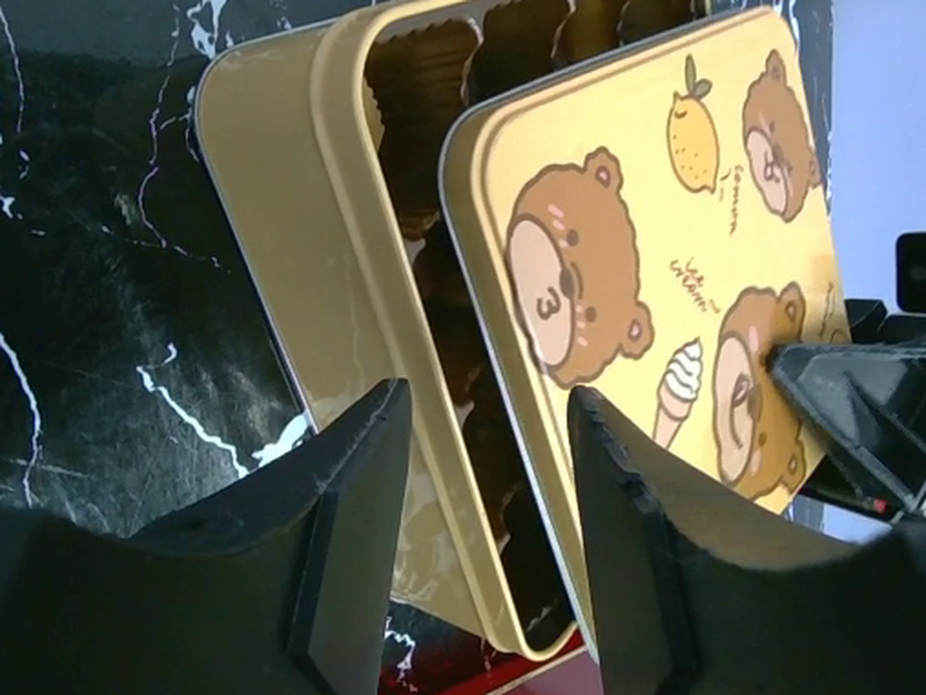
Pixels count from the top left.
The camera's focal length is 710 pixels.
How much reach is still needed along the approach axis to get level with the gold tin @ column 323, row 121? Tell me briefly. Answer: 3.0 cm more.
In which lateral direction, left or right, does the lid @ column 635, row 207 sit relative to the gripper? Answer in a sentence. Answer: Pretty sure it's right.
Is the gripper currently to the right of the gold tin @ column 323, row 121, so that it must move left? Write 1 for yes and 0 for no. Answer: 1
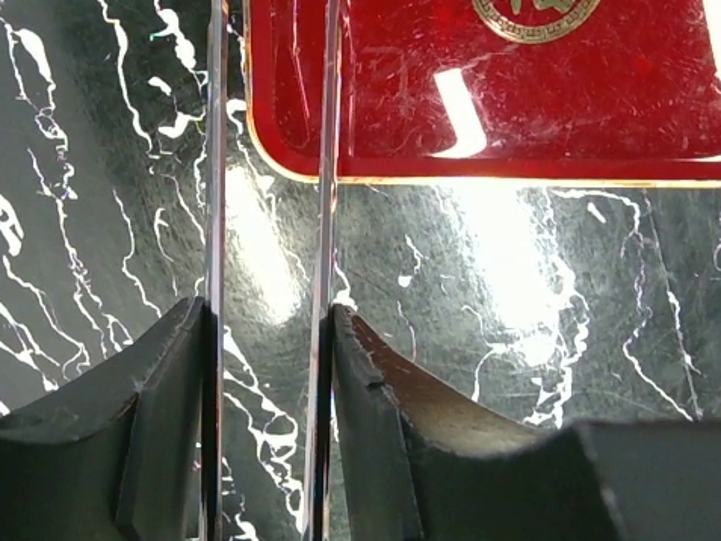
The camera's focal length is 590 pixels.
How much reach is still needed along the approach axis to get level with the glossy red tray @ column 552, row 27? Tell me briefly. Answer: 14.6 cm more.
In which lateral direction, left or right, does the glossy red tray @ column 552, row 27 sit relative to the gripper? Answer in a sentence. Answer: Pretty sure it's right.
